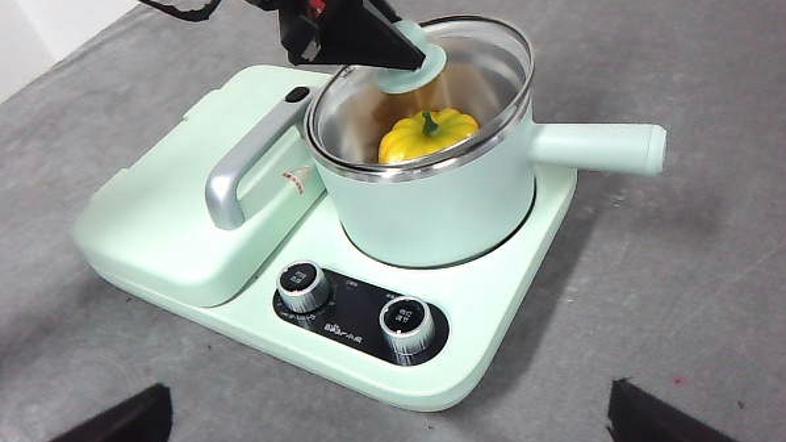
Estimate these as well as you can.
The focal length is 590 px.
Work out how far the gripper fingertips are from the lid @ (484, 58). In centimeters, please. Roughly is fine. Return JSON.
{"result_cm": 35}
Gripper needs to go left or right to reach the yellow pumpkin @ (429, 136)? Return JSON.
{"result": "right"}
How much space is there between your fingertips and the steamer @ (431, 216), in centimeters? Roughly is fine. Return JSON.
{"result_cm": 26}
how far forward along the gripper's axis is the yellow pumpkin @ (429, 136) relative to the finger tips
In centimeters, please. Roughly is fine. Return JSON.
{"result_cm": 33}
